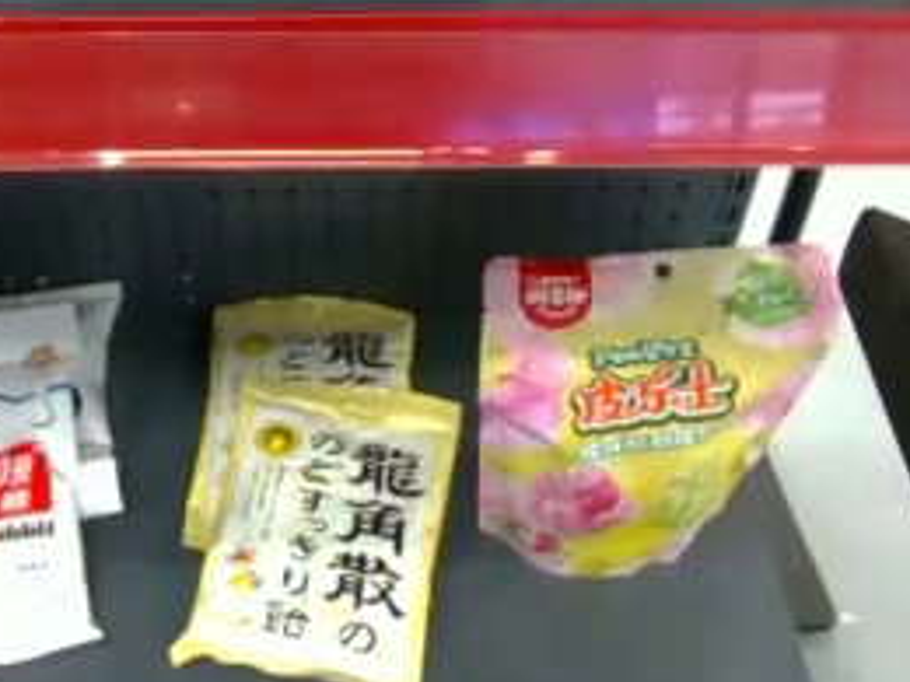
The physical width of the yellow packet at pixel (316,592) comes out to 12.1 cm.
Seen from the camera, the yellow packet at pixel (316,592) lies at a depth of 61.9 cm.
